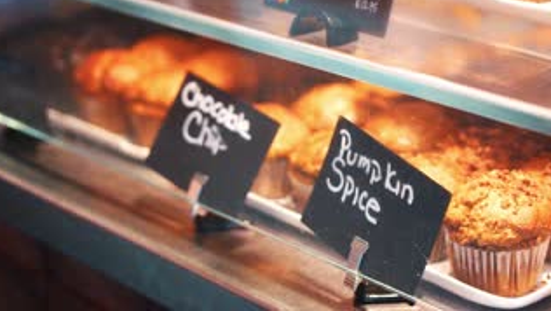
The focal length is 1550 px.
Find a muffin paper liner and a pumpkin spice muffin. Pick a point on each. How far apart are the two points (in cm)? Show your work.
Muffin paper liner: at (499, 268), depth ≈ 108.6 cm
Pumpkin spice muffin: at (499, 233), depth ≈ 108.5 cm
Gap across the image ≈ 2.5 cm
Depth gap = 108.6 - 108.5 = 0.1 cm
Straight-line distance = √(gap across the image² + depth gap²) = √(2.5² + 0.1²) = 2.5 cm
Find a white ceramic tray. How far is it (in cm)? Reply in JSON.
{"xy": [483, 2], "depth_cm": 115.2}
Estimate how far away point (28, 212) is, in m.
1.314
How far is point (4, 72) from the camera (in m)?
1.508
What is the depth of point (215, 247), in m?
1.202
